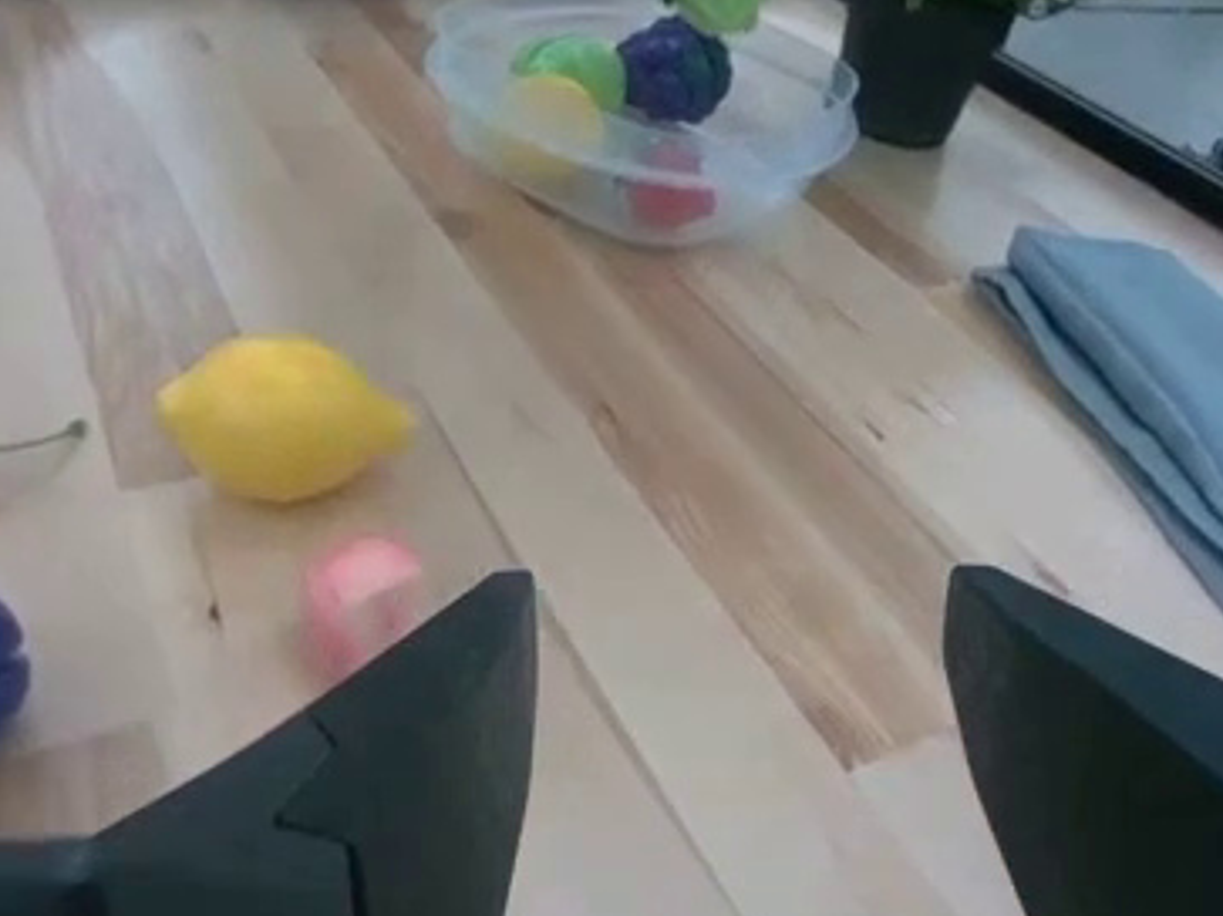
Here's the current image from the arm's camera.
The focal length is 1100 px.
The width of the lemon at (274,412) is 2 in.
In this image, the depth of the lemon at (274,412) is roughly 11 in.
